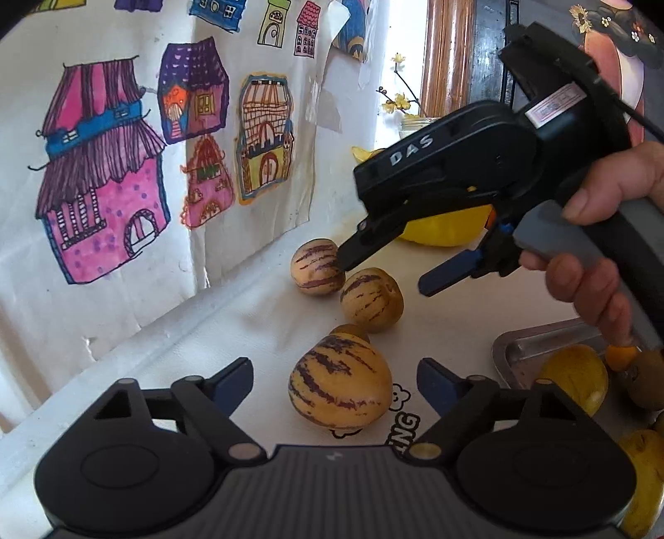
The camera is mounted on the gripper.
Q1. In this image, which is closer: the surface at column 208, row 199 or the surface at column 172, row 105?
[1] the surface at column 208, row 199
[2] the surface at column 172, row 105
A1. [2]

Q2. Camera-wise, the surface at column 284, row 102 or the surface at column 308, row 121, which is closer?
[1] the surface at column 308, row 121
[2] the surface at column 284, row 102
A2. [2]

Q3. depth of the surface at column 302, row 383
[1] 13.9 centimeters
[2] 7.3 centimeters
[3] 26.5 centimeters
[4] 50.6 centimeters
A3. [1]

